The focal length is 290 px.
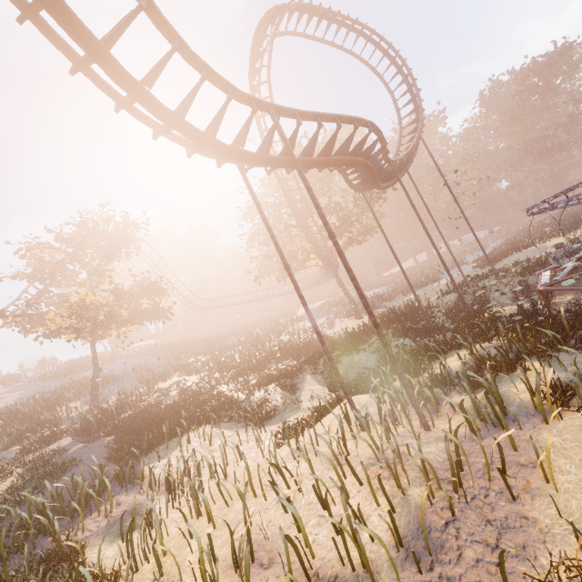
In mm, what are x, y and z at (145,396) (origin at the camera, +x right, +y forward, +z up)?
(-11920, 23766, -8578)

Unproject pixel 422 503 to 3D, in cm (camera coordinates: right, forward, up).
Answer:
(194, 429, -313)

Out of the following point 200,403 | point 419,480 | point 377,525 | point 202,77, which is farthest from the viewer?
point 200,403

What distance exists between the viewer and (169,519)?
8523mm

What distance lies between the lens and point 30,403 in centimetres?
2905

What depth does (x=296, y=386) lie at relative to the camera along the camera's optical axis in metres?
16.3

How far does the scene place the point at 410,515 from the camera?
16.3 ft

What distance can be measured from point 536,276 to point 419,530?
17457mm

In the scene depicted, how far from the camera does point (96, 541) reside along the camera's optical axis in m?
7.90

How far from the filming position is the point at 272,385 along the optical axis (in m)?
16.5

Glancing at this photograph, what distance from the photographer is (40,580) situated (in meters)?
6.46

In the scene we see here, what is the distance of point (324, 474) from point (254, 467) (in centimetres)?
387

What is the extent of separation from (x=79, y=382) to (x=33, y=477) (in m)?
25.1

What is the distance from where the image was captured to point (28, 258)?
73.4ft

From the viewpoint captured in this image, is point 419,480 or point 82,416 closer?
point 419,480

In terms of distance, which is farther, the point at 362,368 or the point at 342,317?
the point at 342,317

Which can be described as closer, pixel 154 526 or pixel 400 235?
pixel 154 526

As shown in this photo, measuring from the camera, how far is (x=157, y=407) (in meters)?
19.6

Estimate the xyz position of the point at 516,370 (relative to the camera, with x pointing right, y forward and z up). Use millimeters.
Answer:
(6746, 8688, -2375)

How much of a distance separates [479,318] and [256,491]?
1270 centimetres

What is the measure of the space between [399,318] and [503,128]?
8116cm

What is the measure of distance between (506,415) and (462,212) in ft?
58.6

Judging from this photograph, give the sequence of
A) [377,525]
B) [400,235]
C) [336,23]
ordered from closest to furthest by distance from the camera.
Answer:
[377,525] < [336,23] < [400,235]
